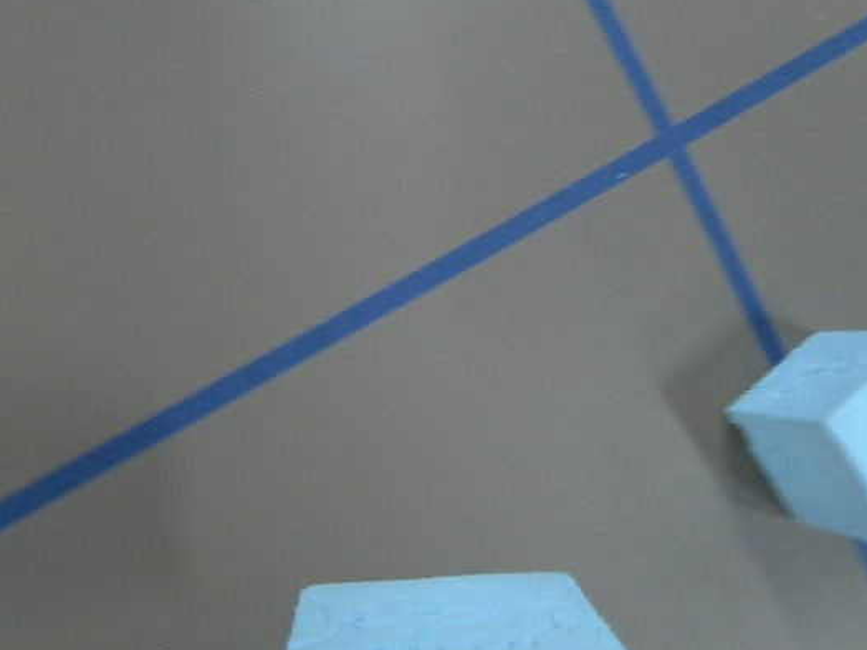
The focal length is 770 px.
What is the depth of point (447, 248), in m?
0.314
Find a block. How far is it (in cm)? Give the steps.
Position in the image: (515, 640)
Edge pixels: (290, 640), (616, 640)
Apparent size = 616 - 290 = 326 px
Physical size ≈ 5.6 cm
Distance from the camera = focal length * physical size / apparent size = 770 * 5.6 / 326 = 13.2 cm
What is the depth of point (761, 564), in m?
0.339
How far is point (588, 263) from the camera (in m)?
0.327
